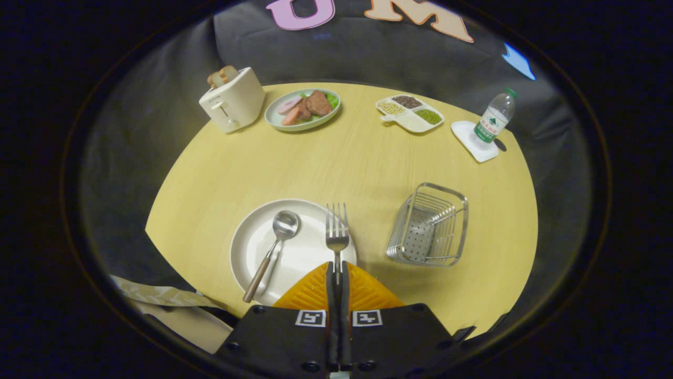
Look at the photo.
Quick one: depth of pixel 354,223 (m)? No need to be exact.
0.29
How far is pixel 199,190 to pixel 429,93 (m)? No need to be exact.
0.82
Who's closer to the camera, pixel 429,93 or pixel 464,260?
pixel 464,260
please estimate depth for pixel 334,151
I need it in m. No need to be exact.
0.36
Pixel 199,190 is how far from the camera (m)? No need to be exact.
0.35
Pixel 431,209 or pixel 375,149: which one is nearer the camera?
pixel 431,209
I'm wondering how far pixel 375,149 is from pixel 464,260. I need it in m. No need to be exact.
0.32
